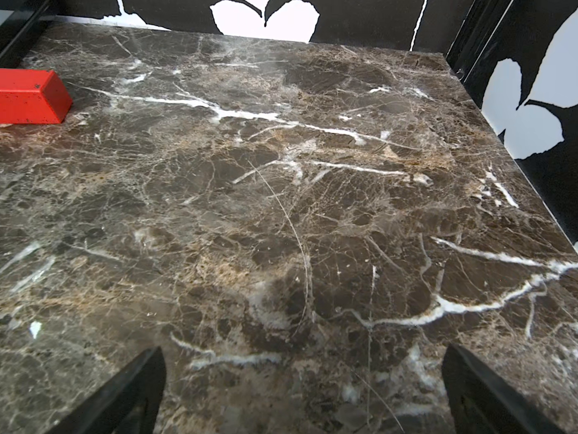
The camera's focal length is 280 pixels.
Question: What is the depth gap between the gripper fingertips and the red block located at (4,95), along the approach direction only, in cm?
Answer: About 15.5 centimetres

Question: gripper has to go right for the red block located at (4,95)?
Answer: No

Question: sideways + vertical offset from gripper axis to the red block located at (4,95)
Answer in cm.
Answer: 22.2 centimetres to the left and 6.1 centimetres up

